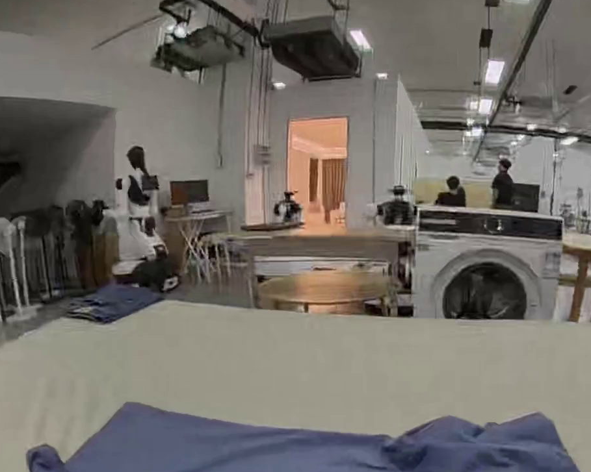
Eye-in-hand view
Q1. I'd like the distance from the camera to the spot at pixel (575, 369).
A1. Looks like 1.7ft.

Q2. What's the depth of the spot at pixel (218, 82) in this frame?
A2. It's 21.1ft away.

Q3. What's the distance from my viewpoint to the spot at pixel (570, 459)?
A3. About 0.9ft from the camera.

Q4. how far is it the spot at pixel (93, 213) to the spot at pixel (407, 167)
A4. Roughly 18.2ft in a straight line.

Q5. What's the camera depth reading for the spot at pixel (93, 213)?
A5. About 14.0ft from the camera.

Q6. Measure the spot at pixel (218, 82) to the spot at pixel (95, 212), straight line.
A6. That's roughly 11.0ft.

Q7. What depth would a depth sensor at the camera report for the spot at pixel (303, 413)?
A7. The depth is 1.6ft.

